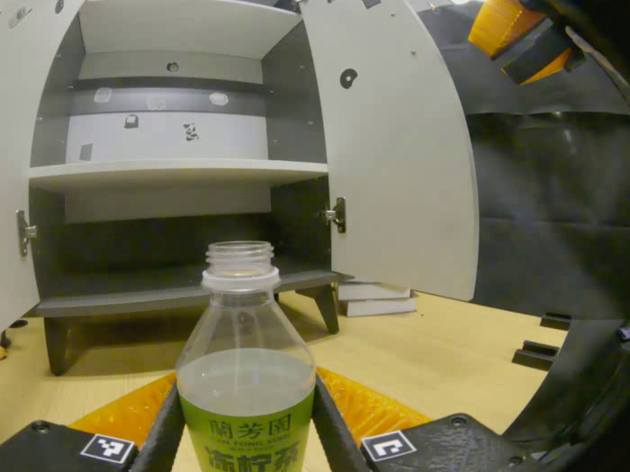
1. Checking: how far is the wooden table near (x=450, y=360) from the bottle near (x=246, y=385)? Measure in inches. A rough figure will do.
approx. 16 inches
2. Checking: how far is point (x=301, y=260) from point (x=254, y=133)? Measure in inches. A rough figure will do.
approx. 15 inches
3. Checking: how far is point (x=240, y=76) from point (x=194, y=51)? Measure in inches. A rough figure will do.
approx. 6 inches
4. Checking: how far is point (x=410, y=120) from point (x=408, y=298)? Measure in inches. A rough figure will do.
approx. 17 inches
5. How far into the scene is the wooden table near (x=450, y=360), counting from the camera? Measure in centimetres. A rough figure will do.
approx. 39 centimetres
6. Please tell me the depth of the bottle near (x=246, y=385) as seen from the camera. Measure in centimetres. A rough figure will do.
approx. 9 centimetres
